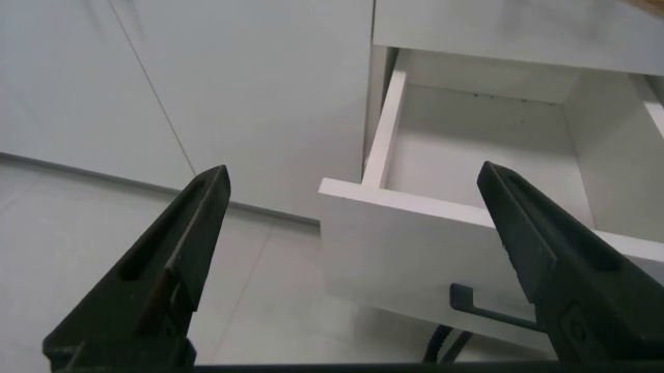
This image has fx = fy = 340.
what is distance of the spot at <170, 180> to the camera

792 millimeters

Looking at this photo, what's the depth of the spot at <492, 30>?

386 millimeters

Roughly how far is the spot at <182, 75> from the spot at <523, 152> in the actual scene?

575 millimeters

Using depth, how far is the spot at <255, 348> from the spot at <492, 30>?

662 millimeters

